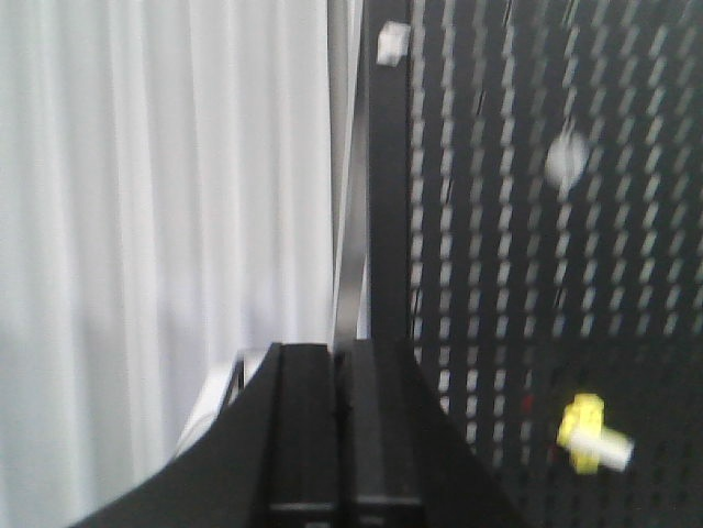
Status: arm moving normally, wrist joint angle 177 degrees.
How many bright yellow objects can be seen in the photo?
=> There is one bright yellow object.
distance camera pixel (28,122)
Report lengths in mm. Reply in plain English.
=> Roughly 918mm.
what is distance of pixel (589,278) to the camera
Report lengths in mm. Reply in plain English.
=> 304mm or so.
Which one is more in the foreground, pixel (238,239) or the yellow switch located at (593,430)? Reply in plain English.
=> Going with the yellow switch located at (593,430).
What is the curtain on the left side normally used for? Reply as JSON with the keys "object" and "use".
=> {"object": "curtain", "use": "covering a window or screening off an area"}
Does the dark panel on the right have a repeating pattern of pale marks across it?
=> Yes, it does
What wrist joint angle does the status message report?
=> 177 degrees
